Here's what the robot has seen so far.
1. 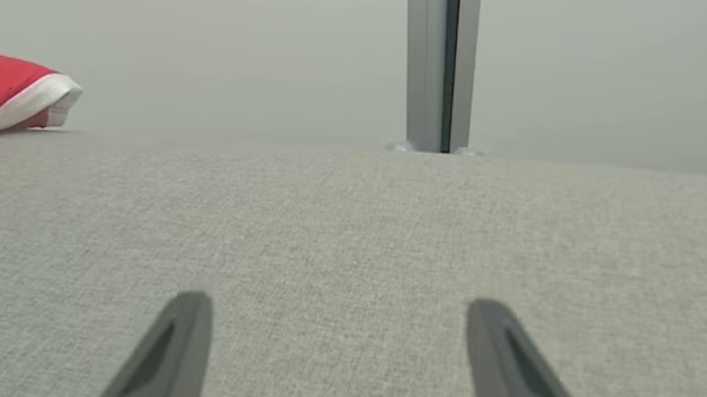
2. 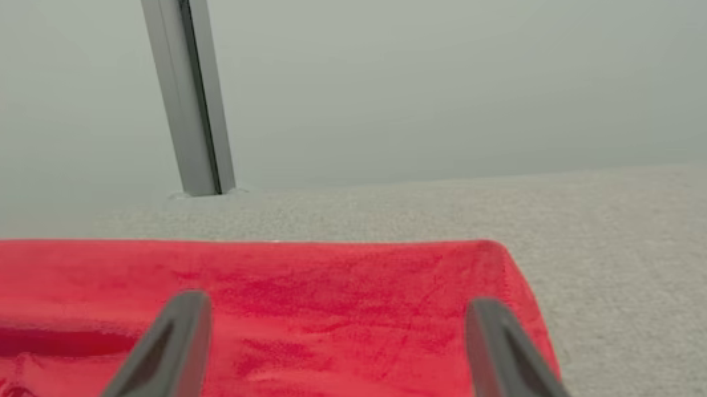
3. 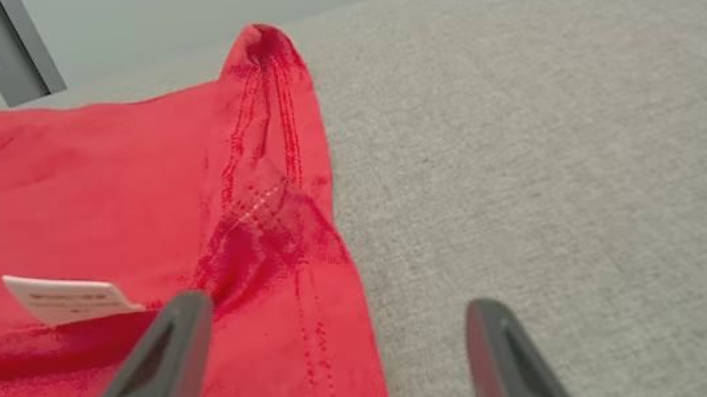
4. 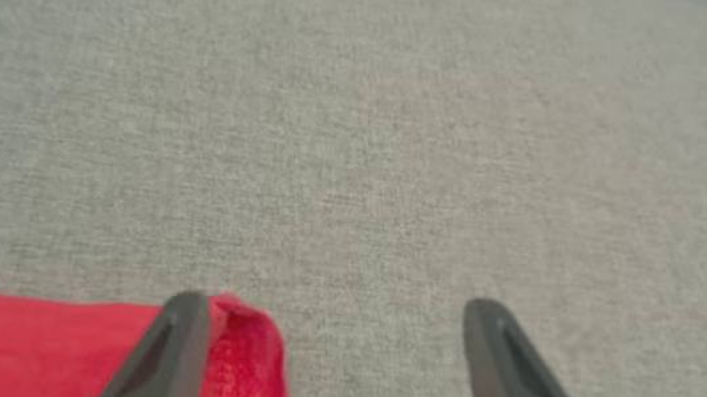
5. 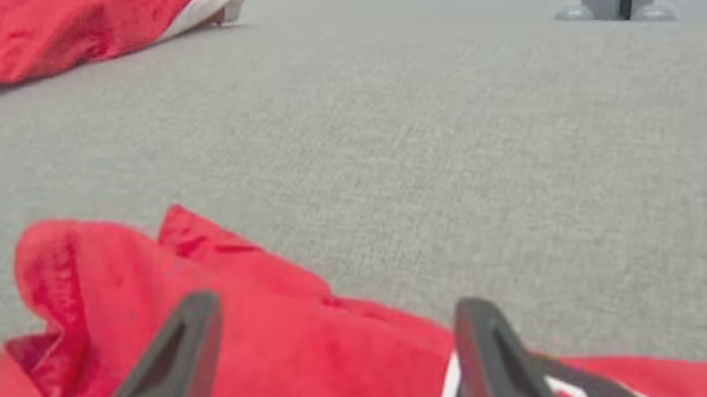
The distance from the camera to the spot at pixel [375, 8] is 73.8 centimetres.
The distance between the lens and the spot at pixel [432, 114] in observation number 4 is 21.3 centimetres.
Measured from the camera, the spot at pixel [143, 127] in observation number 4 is 17.8 centimetres away.
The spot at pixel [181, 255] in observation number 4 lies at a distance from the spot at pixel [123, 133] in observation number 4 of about 4.1 centimetres.
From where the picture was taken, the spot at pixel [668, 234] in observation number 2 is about 36.9 centimetres away.
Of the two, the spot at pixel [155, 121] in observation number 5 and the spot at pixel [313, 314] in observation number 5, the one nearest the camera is the spot at pixel [313, 314] in observation number 5.
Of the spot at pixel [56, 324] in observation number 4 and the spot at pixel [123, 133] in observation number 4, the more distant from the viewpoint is the spot at pixel [123, 133] in observation number 4.
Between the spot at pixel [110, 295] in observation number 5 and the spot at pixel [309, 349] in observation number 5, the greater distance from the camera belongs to the spot at pixel [110, 295] in observation number 5.
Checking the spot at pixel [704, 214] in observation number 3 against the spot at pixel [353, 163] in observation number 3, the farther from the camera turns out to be the spot at pixel [353, 163] in observation number 3.
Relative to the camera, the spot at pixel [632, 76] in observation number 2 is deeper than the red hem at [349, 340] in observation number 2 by 46.7 centimetres.
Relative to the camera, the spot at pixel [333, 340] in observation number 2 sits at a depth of 25.2 centimetres.
